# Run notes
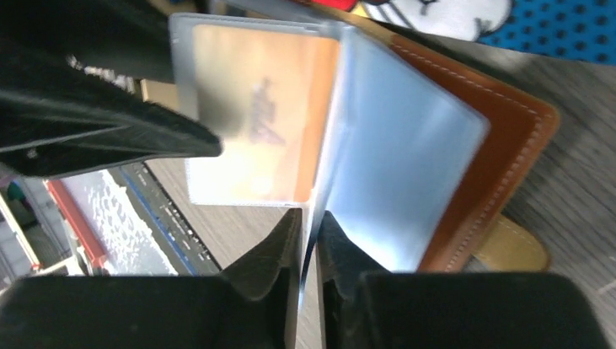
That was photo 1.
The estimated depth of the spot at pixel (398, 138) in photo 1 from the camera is 130 millimeters.
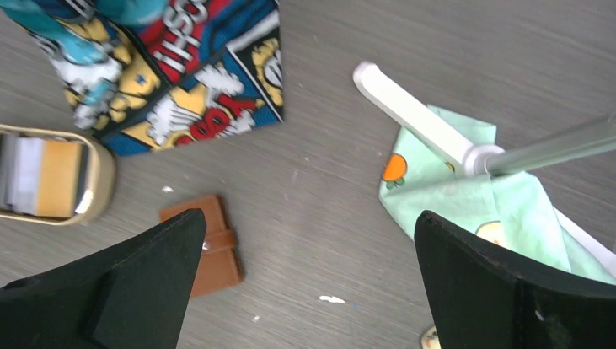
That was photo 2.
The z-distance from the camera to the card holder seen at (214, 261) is 402 millimeters.
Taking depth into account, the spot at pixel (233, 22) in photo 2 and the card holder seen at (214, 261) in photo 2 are 286 millimeters apart.
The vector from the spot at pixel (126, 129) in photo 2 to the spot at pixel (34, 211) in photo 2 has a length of 133 millimeters.
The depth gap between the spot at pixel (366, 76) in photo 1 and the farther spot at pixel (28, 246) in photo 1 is 3126 millimeters.
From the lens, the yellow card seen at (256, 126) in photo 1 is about 153 millimeters away.
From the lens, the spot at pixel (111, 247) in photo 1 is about 669 millimeters away.
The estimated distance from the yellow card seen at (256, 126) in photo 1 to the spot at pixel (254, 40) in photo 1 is 36 millimeters.
